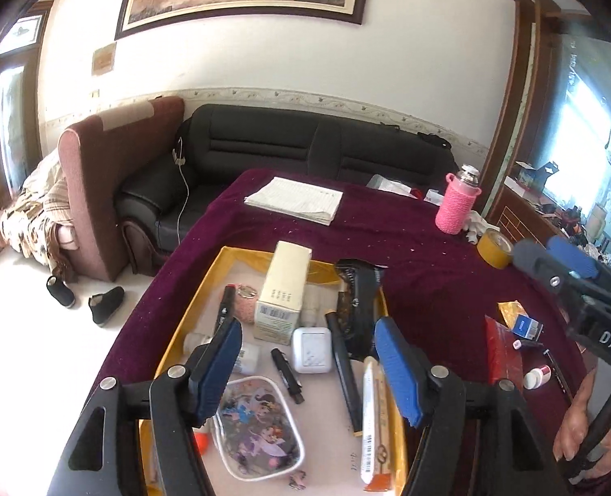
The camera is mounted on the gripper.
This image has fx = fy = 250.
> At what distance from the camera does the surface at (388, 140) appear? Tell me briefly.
Around 138 cm.
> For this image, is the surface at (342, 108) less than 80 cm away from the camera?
no
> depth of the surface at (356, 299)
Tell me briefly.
About 28 cm.
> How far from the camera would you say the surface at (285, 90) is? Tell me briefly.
Depth: 139 cm.
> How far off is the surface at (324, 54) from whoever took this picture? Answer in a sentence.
Its depth is about 124 cm.
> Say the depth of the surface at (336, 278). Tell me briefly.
Depth: 34 cm.
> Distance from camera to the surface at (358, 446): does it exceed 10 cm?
yes
